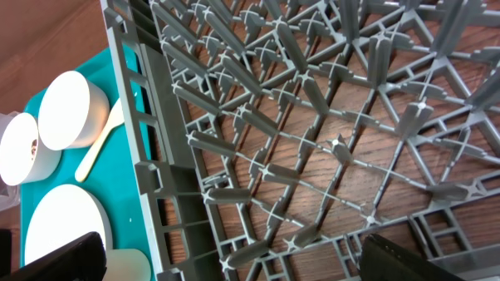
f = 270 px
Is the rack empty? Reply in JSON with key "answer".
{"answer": "yes"}
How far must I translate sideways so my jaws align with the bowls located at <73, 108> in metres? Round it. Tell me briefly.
Maybe 0.23 metres to the left.
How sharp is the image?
Slightly soft, low resolution
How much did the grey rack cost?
The photo doesn't show what the rack cost, so I can't tell.
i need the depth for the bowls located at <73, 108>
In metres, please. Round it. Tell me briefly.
Its depth is about 0.39 metres.
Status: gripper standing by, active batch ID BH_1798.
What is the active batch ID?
The active batch ID is BH_1798.
